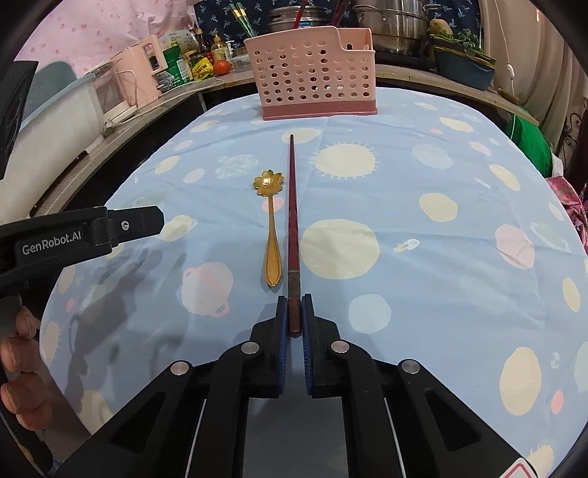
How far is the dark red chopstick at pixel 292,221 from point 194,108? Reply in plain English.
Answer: Measured point to point, the dark red chopstick at pixel 292,221 and point 194,108 are 65.6 centimetres apart.
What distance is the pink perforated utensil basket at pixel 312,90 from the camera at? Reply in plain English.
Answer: The estimated depth of the pink perforated utensil basket at pixel 312,90 from the camera is 27.7 centimetres.
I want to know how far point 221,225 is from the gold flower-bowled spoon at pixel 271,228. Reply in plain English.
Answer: The distance separating point 221,225 and the gold flower-bowled spoon at pixel 271,228 is roughly 4.6 centimetres.
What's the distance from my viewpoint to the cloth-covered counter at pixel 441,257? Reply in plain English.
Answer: The cloth-covered counter at pixel 441,257 lies at roughly 13.1 centimetres from the camera.
